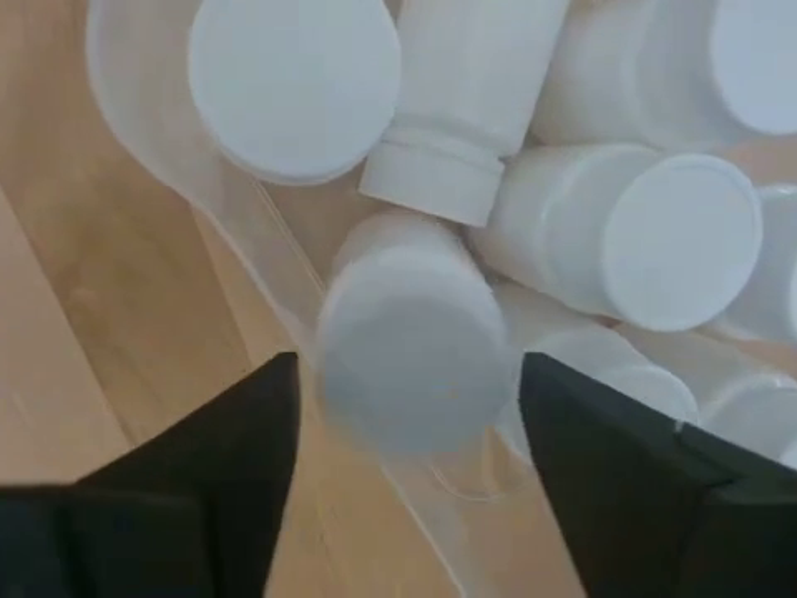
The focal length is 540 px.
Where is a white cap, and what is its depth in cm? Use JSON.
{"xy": [294, 58], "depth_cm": 9.1}
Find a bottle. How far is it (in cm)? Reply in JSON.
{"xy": [479, 44], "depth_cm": 12.7}
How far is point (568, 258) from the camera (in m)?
0.118
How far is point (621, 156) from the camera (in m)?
0.112
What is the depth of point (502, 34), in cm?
12.7
